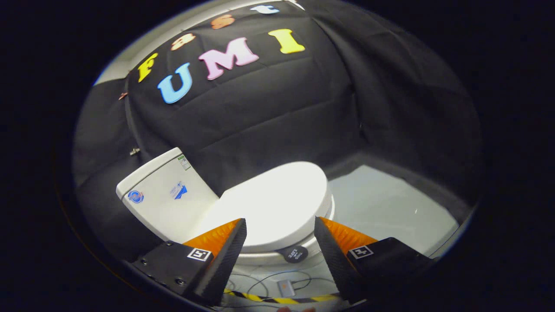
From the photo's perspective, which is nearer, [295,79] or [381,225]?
[381,225]

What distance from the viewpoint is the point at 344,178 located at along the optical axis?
883mm

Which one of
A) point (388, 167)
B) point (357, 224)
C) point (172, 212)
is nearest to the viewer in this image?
point (172, 212)

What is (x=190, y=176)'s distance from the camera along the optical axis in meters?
0.481

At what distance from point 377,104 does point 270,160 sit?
786 millimetres

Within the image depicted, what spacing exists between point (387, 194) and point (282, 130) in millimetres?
754

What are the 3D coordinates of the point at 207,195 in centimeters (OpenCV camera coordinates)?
(-30.8, 16.1, 52.0)

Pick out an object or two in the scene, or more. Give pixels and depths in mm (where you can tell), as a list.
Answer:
- toilet lid (277,203)
- small dark round tag (295,254)
- cistern (167,197): 327 mm

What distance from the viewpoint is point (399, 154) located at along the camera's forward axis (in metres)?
0.614

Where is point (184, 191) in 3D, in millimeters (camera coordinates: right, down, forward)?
(-347, 121, 413)

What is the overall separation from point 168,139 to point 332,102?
119.5 centimetres

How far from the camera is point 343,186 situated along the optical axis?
82.6cm

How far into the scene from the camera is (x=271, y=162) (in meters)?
0.938

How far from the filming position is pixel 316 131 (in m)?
0.852

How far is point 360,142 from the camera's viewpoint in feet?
2.968

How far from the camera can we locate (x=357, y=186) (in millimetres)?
761

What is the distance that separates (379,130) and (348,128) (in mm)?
217

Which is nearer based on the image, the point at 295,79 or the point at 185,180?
the point at 185,180
